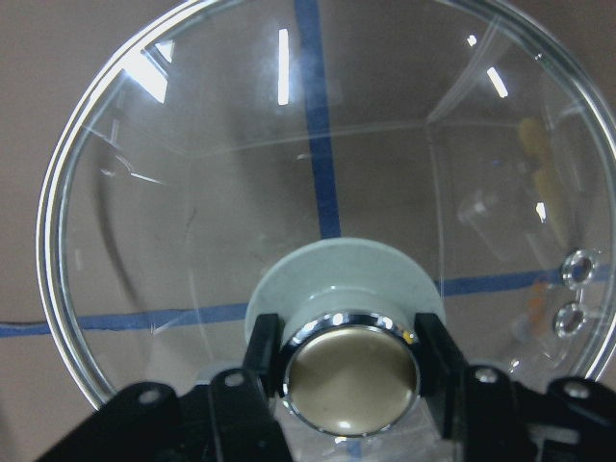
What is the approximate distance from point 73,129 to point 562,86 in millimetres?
215

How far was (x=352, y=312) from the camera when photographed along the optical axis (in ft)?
0.419

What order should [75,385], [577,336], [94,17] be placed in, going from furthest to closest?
[75,385], [577,336], [94,17]

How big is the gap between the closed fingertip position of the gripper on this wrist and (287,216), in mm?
85

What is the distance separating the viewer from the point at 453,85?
0.204m

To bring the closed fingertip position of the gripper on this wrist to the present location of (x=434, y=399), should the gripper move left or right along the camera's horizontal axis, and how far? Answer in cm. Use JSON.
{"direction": "right", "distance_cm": 2.3}

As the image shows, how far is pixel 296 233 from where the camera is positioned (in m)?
0.230

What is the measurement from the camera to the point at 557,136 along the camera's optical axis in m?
0.213

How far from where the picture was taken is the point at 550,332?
0.243 meters

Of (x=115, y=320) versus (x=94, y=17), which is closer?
(x=94, y=17)

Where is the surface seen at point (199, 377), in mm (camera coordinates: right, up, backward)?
(-64, -81, -247)

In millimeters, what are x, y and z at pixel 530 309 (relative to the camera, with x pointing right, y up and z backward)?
(116, -43, -244)

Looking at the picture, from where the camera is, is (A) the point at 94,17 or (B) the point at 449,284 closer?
(A) the point at 94,17

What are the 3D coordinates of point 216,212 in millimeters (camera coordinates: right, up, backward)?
(-50, 9, -225)

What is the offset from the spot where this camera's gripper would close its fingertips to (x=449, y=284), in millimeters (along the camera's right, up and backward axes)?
(60, 9, -81)

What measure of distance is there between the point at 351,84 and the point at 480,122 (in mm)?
63

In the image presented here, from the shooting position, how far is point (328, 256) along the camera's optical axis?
149mm

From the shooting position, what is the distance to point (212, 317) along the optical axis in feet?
0.807

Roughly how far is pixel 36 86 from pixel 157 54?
0.194 feet

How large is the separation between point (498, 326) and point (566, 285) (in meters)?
0.041

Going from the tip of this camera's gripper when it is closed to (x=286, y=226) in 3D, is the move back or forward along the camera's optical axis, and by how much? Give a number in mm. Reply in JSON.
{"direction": "forward", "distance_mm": 69}

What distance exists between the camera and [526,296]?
0.242 meters

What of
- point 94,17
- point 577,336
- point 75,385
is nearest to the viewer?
point 94,17

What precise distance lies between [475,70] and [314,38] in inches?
2.90

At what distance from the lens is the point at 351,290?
0.468ft

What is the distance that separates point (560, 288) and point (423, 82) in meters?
0.132

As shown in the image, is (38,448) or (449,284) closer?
(449,284)
